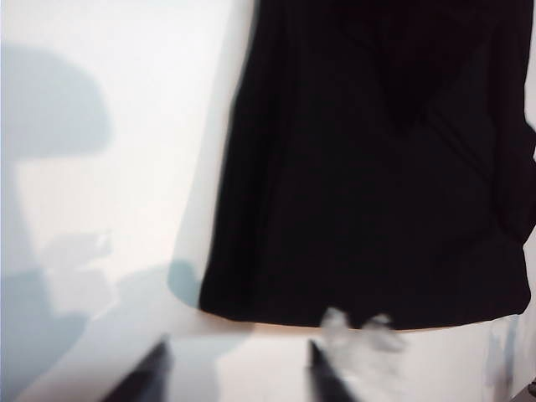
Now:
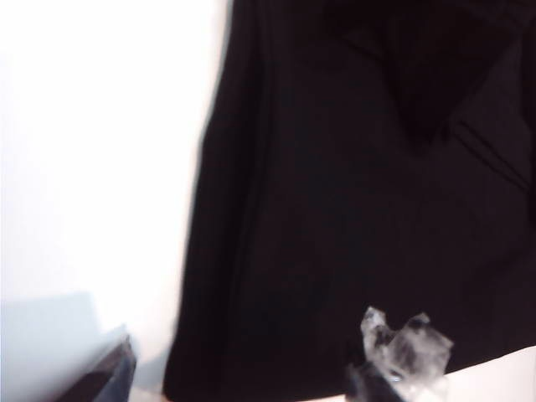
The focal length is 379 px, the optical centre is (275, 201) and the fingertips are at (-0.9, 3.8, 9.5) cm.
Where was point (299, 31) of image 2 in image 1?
[311, 22]
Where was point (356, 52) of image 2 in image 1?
[355, 43]
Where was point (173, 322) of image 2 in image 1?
[206, 251]
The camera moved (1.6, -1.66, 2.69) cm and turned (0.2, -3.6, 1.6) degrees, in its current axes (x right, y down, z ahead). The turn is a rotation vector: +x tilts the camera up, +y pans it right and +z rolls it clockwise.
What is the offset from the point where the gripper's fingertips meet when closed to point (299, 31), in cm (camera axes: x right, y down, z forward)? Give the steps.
Same point in image 1: (311, 22)
Lens distortion: small
Without the rotation = (311, 22) rotated by (-0.2, 3.6, -1.6) degrees = (330, 21)
Shift in x = 330 - 299 = 31 px
Pixels from centre = 330 - 275 = 55 px
Depth = (focal length * move right - pixels from centre * move ahead) / shift = (379 * 1.6 - 55 * 2.69) / 31 = (606.4 - 147.95) / 31 = 458.45 / 31 = 14.8 cm
Right of the camera = (x - centre x) * depth / focal length = (299 - 275) * 14.8 / 379 = 0.9 cm
Down from the camera = (y - centre y) * depth / focal length = (31 - 201) * 14.8 / 379 = -6.6 cm
Offset = (right, down, depth) - fingertips = (0.9, -6.6, 14.8) - (-0.9, 3.8, 9.5) = (1.8, -10.4, 5.3) cm
Is that point where the fingertips would close? no
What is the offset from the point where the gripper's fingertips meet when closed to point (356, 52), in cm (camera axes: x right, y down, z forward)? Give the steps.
Same point in image 1: (355, 43)
Lens distortion: small
Without the rotation = (355, 43) rotated by (-0.2, 3.6, -1.6) degrees = (376, 40)
Shift in x = 376 - 356 = 20 px
Pixels from centre = 376 - 275 = 101 px
Depth = (focal length * move right - pixels from centre * move ahead) / shift = (379 * 1.6 - 101 * 2.69) / 20 = (606.4 - 271.69) / 20 = 334.71 / 20 = 16.7 cm
Right of the camera = (x - centre x) * depth / focal length = (356 - 275) * 16.7 / 379 = 3.6 cm
Down from the camera = (y - centre y) * depth / focal length = (52 - 201) * 16.7 / 379 = -6.6 cm
Offset = (right, down, depth) - fingertips = (3.6, -6.6, 16.7) - (-0.9, 3.8, 9.5) = (4.5, -10.4, 7.2) cm
Is that point where the fingertips would close? no
